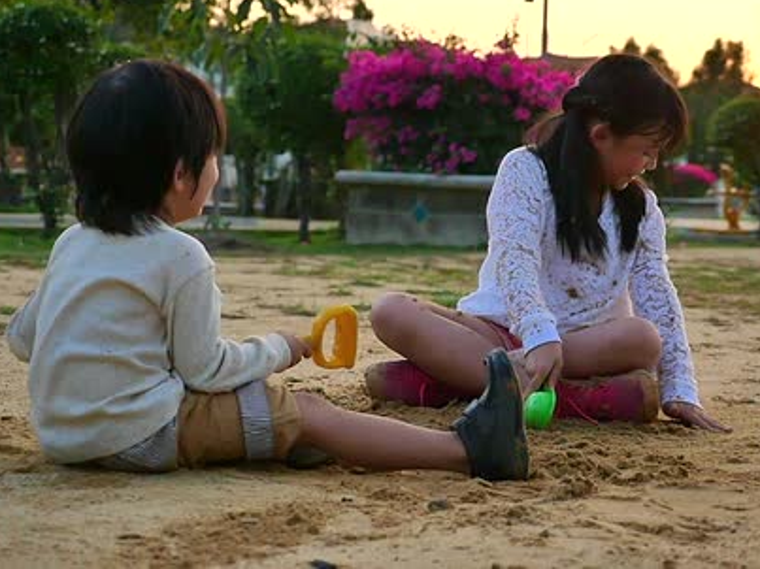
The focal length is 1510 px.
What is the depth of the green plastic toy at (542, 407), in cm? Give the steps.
Edges: (540, 387), (540, 429)
Actual span ≈ 10.0 cm
Span in pixels = 429 − 387 = 42 px
Depth = focal length × actual span / span in pixels = 1510 × 10.0 / 42 = 359.5 cm
